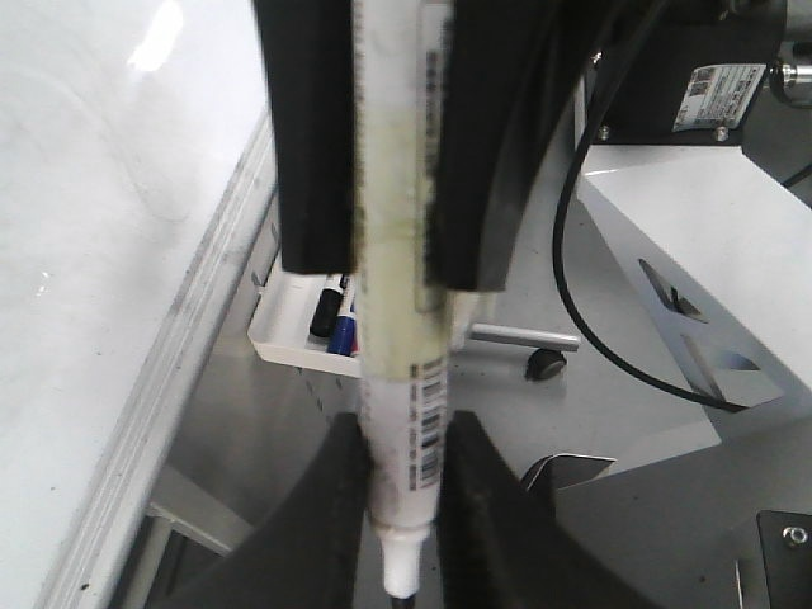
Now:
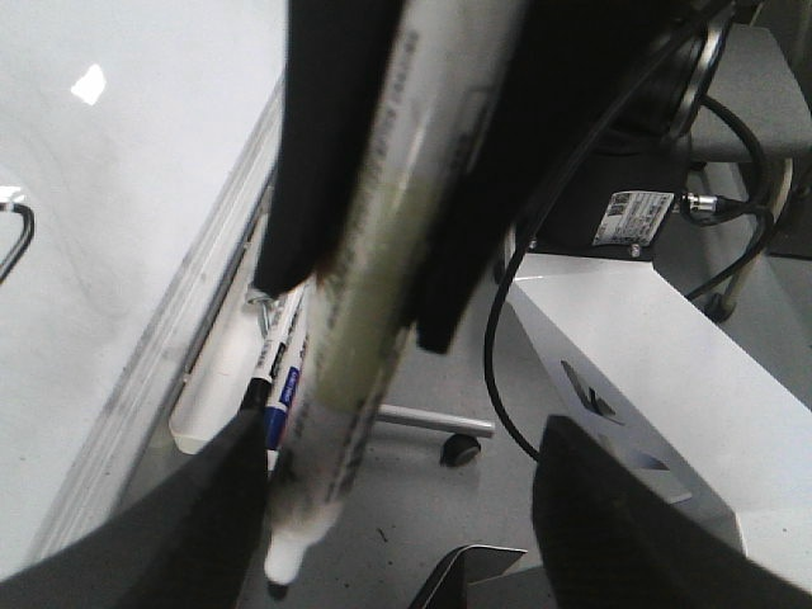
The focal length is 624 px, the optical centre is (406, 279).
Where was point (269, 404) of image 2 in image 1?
[341, 313]
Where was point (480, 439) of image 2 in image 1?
[565, 353]
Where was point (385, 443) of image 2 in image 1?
[468, 359]
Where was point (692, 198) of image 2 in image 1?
[787, 70]
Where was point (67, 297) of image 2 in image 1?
[127, 204]
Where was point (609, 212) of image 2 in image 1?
[690, 92]
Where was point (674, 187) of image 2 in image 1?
[765, 56]
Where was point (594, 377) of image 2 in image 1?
[676, 275]
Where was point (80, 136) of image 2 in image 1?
[125, 45]
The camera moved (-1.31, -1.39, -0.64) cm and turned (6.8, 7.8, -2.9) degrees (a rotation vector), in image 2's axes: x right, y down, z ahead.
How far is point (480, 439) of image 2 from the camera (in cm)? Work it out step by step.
Match in image 1: (565, 353)
Lens distortion: small
Without the rotation = (565, 353) rotated by (-6.8, -7.8, 2.9) degrees = (474, 433)
Shift in x = 474 - 480 = -6 px, too small to triangulate
Depth by eye ≈ 119.2 cm
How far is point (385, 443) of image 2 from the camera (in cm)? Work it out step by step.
Match in image 1: (468, 359)
Lens distortion: small
Without the rotation = (468, 359) rotated by (-6.8, -7.8, 2.9) degrees = (377, 436)
Shift in x = 377 - 385 = -8 px, too small to triangulate
Depth by eye ≈ 117.4 cm
